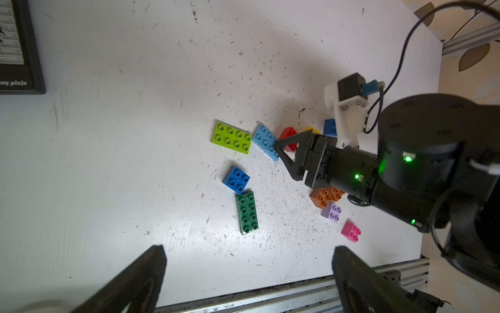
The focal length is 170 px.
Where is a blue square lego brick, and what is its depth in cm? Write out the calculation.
Pixel: (235, 179)
Opposite edges: (227, 173), (245, 186)
Span in the image = sqrt((245 - 227)**2 + (186 - 173)**2) = 22 px
Physical span ~ 3.6 cm
Depth = focal length * physical span / span in the image = 170 * 3.6 / 22 = 27.8 cm
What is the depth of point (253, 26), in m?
0.30
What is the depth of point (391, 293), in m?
0.06
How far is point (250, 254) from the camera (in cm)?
31.1
